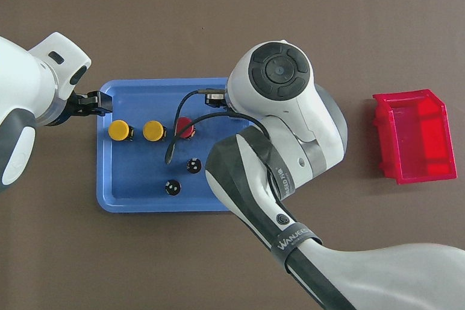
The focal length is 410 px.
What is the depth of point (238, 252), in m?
0.830
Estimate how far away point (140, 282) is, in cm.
81.7
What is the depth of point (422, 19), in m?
0.880
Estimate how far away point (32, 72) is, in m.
0.448
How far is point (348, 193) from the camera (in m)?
0.841
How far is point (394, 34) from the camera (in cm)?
87.8
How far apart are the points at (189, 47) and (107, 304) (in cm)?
54.6
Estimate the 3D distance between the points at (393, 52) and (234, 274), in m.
0.567
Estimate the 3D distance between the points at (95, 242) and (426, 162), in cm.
68.9
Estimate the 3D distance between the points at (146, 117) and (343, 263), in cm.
54.3
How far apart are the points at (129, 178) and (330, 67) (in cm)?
48.2
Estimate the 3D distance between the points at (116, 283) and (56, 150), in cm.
29.3
